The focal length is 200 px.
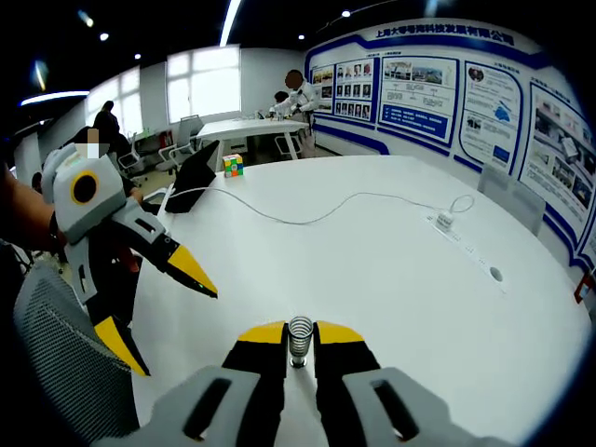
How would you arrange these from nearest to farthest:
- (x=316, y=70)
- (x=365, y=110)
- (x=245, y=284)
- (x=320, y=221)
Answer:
1. (x=245, y=284)
2. (x=320, y=221)
3. (x=365, y=110)
4. (x=316, y=70)

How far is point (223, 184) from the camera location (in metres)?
0.512

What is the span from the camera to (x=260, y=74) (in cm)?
318.7

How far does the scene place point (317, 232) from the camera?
33.9cm

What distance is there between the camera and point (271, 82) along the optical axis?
3.385 m

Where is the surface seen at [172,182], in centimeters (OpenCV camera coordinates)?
(-206.1, -76.7, 258.8)

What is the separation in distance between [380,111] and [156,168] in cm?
311.3

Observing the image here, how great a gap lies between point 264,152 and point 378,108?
1.756 metres

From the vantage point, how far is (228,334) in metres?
0.184

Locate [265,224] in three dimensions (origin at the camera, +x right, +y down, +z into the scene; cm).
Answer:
(-6.5, -0.9, 35.5)

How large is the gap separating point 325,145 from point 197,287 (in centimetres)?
415.8

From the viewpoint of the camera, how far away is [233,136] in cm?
170.2

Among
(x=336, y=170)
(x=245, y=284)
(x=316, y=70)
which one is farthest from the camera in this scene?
(x=316, y=70)

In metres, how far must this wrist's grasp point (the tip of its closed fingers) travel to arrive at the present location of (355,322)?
0.105

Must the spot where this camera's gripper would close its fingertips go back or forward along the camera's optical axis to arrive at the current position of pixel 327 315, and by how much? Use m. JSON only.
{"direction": "forward", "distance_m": 0.084}

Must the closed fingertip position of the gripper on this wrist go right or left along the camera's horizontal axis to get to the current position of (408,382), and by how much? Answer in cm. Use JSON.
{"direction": "right", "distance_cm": 3.2}

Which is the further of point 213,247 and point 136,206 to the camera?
point 213,247

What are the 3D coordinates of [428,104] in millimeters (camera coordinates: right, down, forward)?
(1424, -1403, 1517)

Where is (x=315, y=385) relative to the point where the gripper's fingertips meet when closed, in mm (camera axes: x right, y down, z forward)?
(9, 85, 18)

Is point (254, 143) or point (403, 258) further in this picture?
point (254, 143)

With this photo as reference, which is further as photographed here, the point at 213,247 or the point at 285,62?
the point at 285,62

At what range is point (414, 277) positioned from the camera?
253 millimetres

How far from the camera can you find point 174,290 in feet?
0.733

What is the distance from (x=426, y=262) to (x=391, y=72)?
274.0 centimetres

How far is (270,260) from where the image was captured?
0.927 feet

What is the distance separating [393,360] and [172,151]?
2540 millimetres

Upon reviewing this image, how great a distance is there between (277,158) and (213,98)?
2.479 metres
